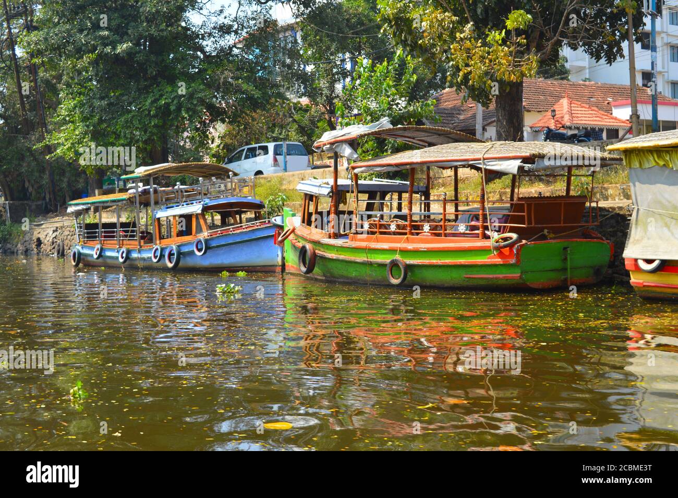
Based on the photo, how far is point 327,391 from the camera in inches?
262

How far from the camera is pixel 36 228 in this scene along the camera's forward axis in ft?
117

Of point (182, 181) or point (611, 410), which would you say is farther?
point (182, 181)

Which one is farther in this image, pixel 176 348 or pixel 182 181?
pixel 182 181

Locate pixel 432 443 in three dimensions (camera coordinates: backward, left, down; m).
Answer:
(-5.19, -0.67, 1.40)

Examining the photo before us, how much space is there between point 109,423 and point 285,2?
87.3 feet

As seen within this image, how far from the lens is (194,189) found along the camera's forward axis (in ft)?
79.9

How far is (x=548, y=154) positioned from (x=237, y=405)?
8495mm

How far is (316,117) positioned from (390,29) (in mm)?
15454

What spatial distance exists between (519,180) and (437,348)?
852 cm

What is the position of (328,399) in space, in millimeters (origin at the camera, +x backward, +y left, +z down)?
(-6402, 95, 1331)

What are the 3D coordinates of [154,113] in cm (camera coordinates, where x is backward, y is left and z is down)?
(-2650, 677, -498)

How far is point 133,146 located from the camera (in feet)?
89.2

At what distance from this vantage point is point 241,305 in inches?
512

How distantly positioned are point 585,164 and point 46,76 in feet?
93.9

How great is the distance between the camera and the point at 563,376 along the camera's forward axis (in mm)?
7098

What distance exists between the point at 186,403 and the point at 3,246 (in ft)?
114

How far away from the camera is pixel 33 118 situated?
3622 cm

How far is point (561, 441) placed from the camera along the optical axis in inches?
204

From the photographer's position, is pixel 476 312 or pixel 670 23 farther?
pixel 670 23

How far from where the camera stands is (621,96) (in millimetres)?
34688
